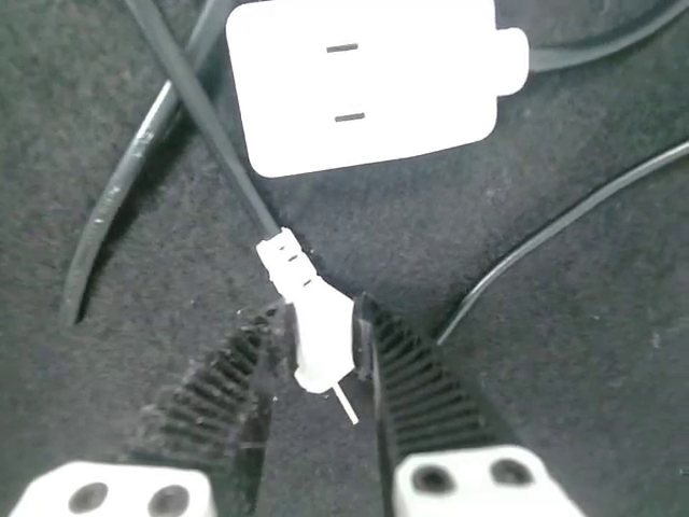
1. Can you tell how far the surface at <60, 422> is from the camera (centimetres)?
roughly 14cm
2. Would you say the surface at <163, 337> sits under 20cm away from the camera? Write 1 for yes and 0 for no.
1
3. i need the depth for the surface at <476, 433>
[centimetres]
roughly 9cm
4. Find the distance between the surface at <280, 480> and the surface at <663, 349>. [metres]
roughly 0.11m
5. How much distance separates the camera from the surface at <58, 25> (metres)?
roughly 0.10m
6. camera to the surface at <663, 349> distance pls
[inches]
roughly 5in
